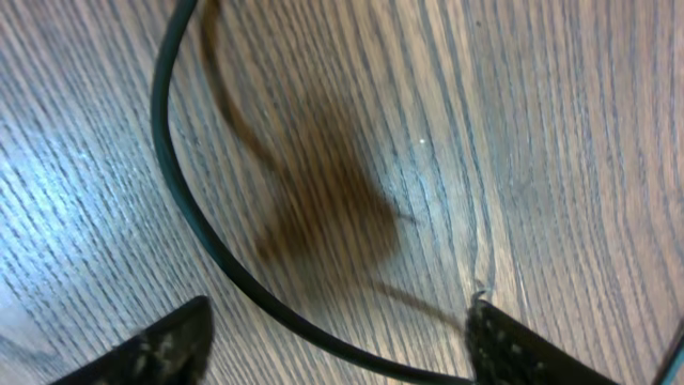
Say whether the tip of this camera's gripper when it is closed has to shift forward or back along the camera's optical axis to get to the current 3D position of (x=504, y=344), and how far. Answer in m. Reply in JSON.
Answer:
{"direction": "back", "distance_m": 0.021}

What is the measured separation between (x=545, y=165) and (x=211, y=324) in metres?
0.126

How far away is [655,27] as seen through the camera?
12.2 centimetres

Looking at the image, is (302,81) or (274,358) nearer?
(302,81)

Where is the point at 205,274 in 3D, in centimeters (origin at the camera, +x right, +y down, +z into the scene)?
(-4.6, 2.7, 11.7)

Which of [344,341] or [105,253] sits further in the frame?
[344,341]

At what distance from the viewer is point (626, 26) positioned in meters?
0.120

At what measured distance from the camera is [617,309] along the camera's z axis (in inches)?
6.02

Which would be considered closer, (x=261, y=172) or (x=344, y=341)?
(x=261, y=172)

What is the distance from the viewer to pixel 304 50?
104mm

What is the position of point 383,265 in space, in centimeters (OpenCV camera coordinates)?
(1.5, 2.6, 12.7)

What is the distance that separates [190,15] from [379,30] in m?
0.055

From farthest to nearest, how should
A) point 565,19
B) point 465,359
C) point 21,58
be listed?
point 465,359 > point 565,19 > point 21,58

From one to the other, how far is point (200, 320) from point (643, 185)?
0.556 feet

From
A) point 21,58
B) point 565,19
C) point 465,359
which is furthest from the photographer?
point 465,359

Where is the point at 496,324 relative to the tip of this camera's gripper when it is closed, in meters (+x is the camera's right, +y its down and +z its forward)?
(0.036, -0.004, -0.017)

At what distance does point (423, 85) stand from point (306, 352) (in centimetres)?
10.5

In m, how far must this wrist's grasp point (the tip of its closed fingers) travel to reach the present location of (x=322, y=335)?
0.039

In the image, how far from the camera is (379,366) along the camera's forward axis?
136mm

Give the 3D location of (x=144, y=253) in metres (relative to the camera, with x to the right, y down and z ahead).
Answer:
(-0.064, 0.020, 0.111)

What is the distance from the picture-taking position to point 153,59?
0.321ft

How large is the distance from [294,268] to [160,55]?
0.255 feet

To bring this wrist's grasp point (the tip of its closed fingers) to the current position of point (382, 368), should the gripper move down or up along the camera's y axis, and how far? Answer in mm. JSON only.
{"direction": "down", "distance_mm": 35}

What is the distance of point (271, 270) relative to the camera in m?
0.120

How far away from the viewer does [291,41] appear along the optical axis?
0.337 feet

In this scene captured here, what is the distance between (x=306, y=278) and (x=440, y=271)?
0.051 metres

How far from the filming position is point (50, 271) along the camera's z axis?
107 millimetres
